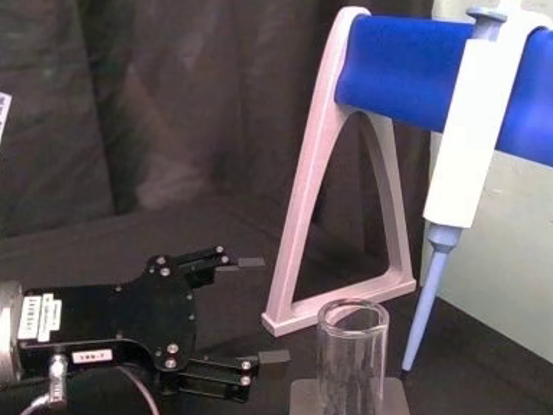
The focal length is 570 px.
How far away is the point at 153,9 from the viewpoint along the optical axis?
709 millimetres

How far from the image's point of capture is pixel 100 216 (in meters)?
0.765

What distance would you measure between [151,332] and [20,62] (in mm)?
451

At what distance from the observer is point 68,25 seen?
66.3 centimetres

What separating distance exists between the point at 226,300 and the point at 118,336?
250mm

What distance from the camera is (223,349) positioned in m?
0.499

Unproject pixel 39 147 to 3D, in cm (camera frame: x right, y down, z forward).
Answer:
(-28.4, -7.2, 69.4)

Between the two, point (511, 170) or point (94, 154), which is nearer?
point (94, 154)

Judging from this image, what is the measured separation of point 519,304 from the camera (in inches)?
33.63

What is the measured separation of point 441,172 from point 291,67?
1.727 ft

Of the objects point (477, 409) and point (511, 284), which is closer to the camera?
point (477, 409)

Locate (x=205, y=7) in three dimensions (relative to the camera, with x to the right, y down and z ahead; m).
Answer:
(-0.090, -0.255, 0.735)

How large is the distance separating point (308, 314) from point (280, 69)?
0.400m

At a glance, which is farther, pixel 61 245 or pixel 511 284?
pixel 511 284

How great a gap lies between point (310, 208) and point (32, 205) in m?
0.403

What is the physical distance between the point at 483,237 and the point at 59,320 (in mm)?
713

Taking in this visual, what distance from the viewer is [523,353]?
1.598 ft

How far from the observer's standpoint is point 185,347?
327mm

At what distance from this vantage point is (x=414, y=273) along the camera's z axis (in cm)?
98.2

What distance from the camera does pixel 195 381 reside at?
0.327m

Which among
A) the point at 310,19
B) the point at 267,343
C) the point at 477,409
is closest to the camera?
the point at 477,409

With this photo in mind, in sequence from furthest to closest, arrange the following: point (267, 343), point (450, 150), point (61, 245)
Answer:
point (61, 245) → point (267, 343) → point (450, 150)

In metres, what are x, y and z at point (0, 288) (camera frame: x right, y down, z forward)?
(-0.154, 0.046, 0.322)
